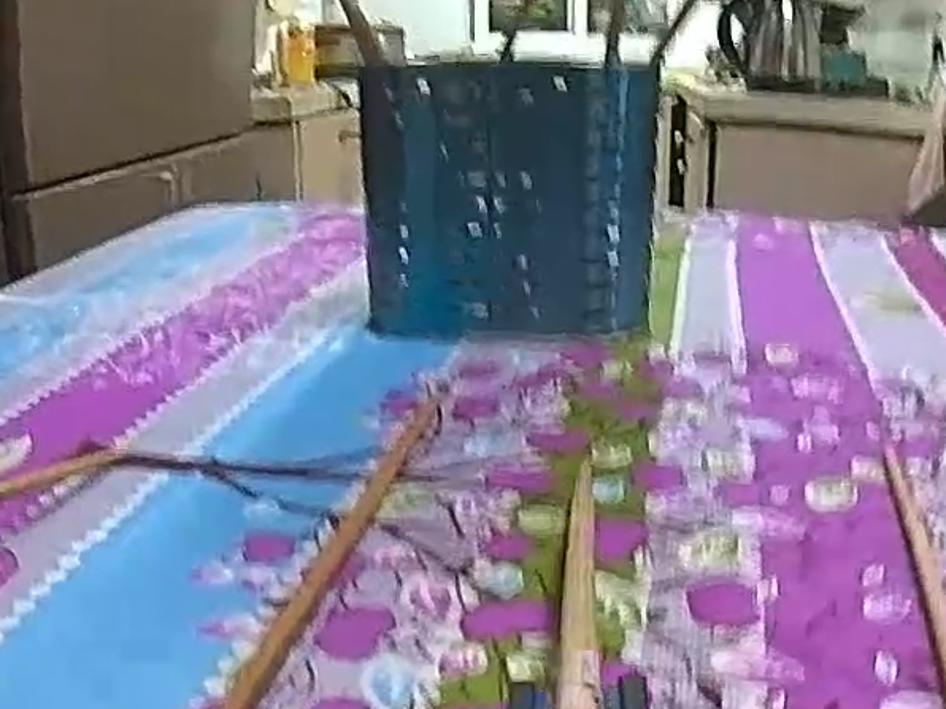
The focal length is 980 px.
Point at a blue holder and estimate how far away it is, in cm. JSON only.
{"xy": [511, 192], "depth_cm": 45.0}
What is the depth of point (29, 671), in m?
0.23
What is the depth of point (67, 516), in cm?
31.4
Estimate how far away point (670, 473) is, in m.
0.35
